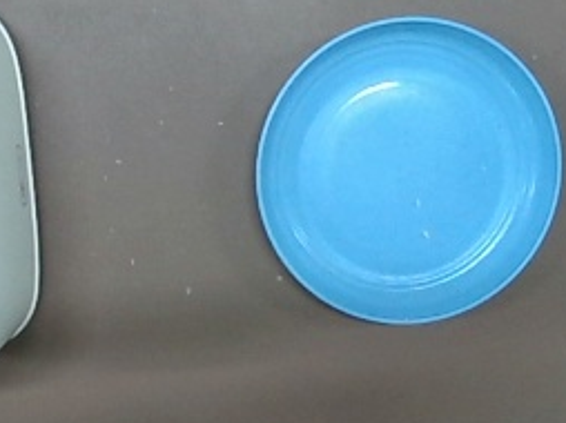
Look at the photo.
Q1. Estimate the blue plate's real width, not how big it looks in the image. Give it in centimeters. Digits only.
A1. 19.8

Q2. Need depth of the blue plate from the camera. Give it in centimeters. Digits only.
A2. 57.2

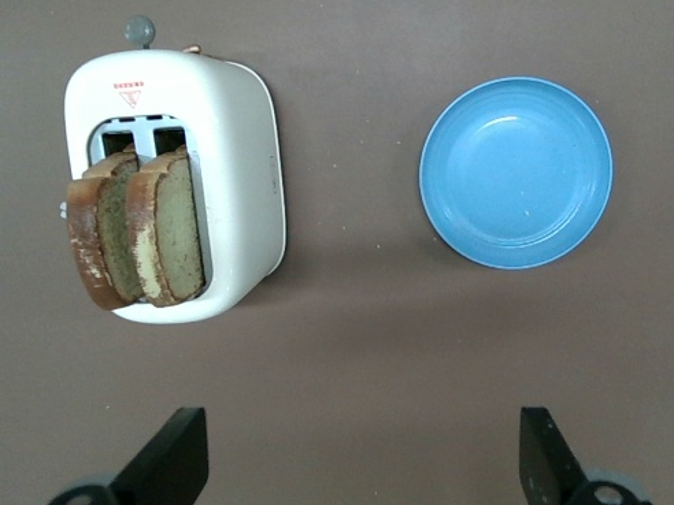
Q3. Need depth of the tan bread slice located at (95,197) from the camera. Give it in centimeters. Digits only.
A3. 35.5

